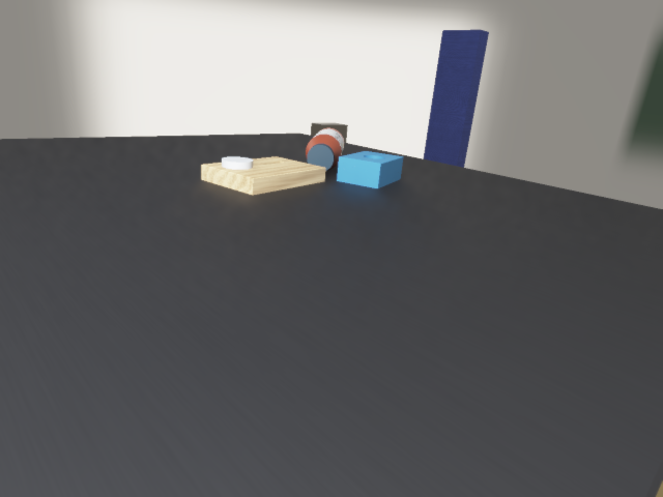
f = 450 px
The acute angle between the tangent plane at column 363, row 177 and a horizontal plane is 90 deg.
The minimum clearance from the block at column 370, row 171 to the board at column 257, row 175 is 0.016 m.
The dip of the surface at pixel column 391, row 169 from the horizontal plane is 90 deg.
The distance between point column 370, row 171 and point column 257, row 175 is 0.125 m.
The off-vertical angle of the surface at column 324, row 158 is 0 deg.
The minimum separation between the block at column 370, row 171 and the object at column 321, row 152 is 0.009 m.
